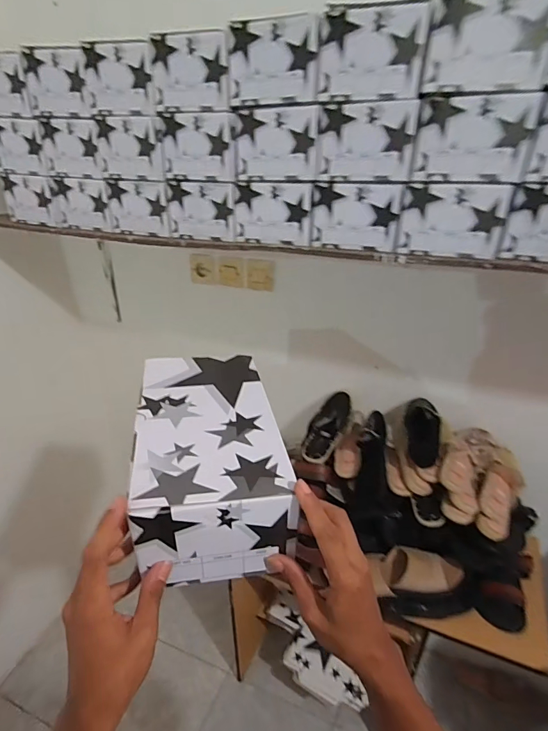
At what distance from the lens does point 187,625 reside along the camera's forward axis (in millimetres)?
1546

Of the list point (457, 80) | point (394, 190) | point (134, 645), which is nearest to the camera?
point (134, 645)

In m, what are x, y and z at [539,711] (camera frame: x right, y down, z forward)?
(0.894, 1.173, 1.306)

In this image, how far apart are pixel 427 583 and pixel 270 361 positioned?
2.393 feet

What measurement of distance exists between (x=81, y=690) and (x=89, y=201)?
946 mm

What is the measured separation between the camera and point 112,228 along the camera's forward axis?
97.9 cm

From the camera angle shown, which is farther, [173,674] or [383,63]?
[173,674]

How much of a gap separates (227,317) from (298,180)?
56.2 cm

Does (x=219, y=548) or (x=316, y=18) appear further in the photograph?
(x=316, y=18)

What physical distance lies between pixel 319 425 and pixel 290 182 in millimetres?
596

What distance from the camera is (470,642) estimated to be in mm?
860

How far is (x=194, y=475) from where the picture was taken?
36.1 cm

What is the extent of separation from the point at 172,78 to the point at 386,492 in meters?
0.933

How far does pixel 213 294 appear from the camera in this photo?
1273 mm

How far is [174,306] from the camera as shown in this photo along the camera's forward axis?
53.30 inches

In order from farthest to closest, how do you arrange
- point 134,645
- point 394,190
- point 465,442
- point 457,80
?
point 465,442 → point 394,190 → point 457,80 → point 134,645

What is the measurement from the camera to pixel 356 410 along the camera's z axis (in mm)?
1234

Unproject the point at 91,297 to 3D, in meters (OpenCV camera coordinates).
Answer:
(-0.629, -0.218, 1.457)

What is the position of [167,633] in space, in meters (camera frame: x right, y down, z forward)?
(-0.432, 1.084, 1.531)

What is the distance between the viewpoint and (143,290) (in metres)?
1.387

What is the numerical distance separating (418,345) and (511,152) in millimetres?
491

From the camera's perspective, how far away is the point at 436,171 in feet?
2.289

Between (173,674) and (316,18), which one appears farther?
(173,674)
